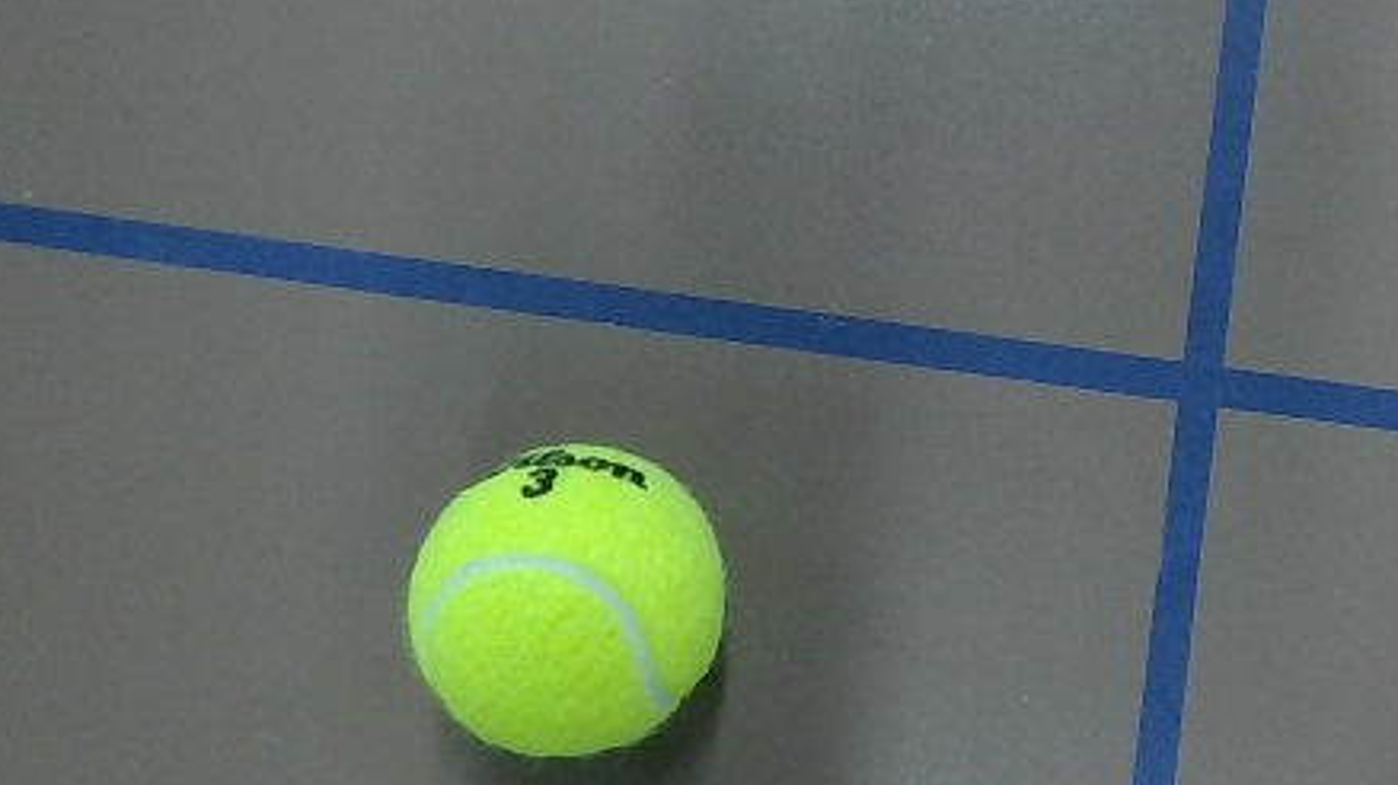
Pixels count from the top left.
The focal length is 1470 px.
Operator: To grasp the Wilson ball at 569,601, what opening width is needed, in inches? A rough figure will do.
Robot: 3 inches
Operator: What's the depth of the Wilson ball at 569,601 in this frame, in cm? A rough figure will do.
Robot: 30 centimeters
